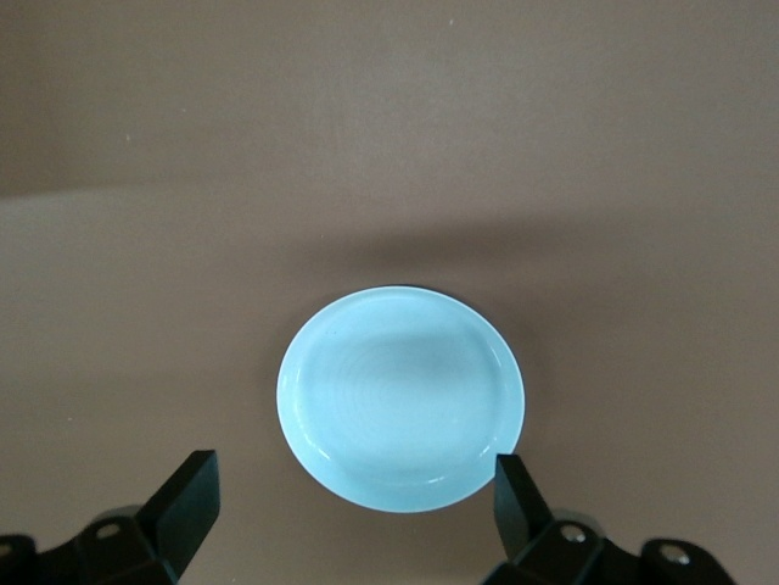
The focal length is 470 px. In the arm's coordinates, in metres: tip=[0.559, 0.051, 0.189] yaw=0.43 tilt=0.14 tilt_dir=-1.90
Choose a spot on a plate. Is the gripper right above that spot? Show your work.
Plate: pixel (402, 393)
Going straight down, the gripper lands at: (400, 319)
Offset right in the image ≈ 0.002 m
Offset up in the image ≈ -0.059 m
Image right, in the arm's axes = (cos(yaw), sin(yaw)) = (cos(0.43), sin(0.43)) = (0.909, 0.417)
Image up, in the arm's axes = (-sin(yaw), cos(yaw)) = (-0.417, 0.909)
Move = offset right × image right + offset up × image up = 0.002 × (0.909, 0.417) + (-0.059) × (-0.417, 0.909) = (0.026, -0.053) m
Target = tip + move = (0.559, 0.051) + (0.026, -0.053) = (0.585, -0.002) m
Distance to move = √(0.026² + (-0.053)²) = 0.059 m
Lined up (within 0.02 m)? 0.059 ≥ 0.02, so no
